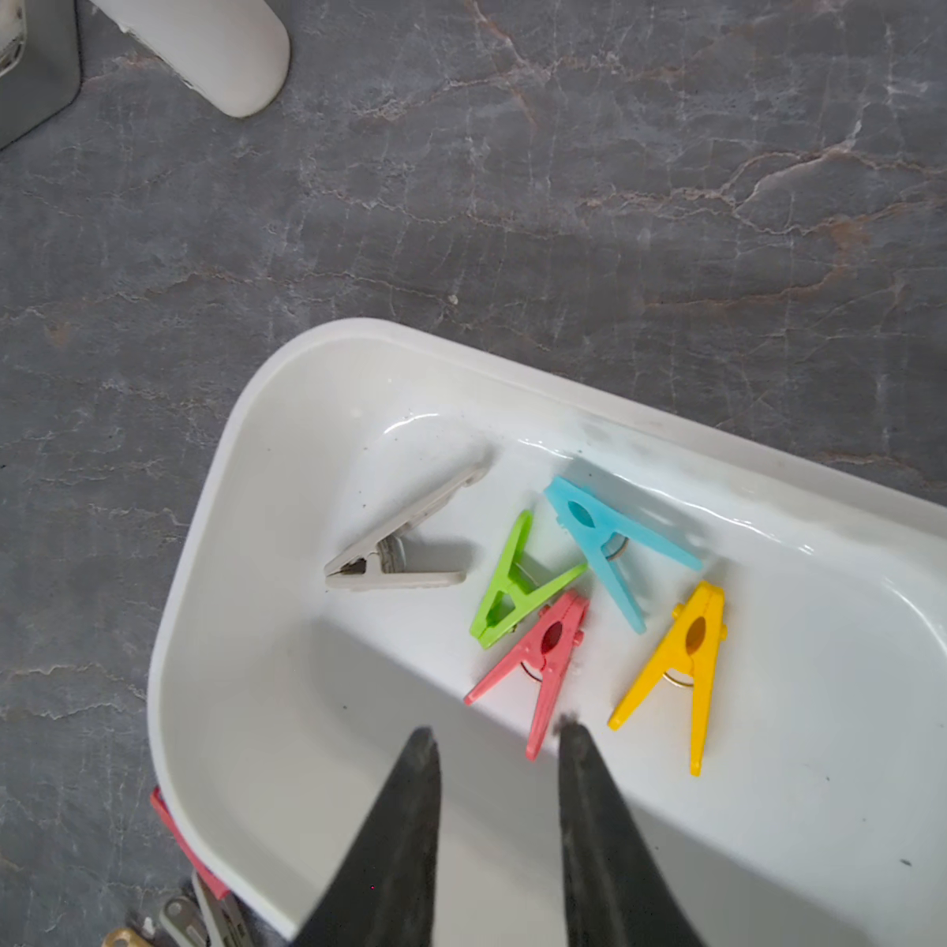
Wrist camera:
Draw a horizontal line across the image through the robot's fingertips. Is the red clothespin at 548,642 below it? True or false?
False.

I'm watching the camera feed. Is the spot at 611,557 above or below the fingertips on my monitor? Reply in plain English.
In the photo, the spot at 611,557 is above the fingertips.

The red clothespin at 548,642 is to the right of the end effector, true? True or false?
True.

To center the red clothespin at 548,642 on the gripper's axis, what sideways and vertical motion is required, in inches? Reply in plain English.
The alignment correction needed for the red clothespin at 548,642 in the gripper's frame is 0.8 in right and 2.0 in down.

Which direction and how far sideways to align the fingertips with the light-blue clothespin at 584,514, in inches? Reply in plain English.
Measured left/right from the fingertips, the light-blue clothespin at 584,514 sits 1.3 in right.

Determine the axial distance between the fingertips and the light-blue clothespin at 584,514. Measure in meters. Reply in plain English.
The approach depth from the fingertips to the light-blue clothespin at 584,514 is about 0.097 m.

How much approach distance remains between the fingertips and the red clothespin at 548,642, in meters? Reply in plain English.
In the gripper's forward direction, the gap from the tips to the red clothespin at 548,642 measures 0.080 m.

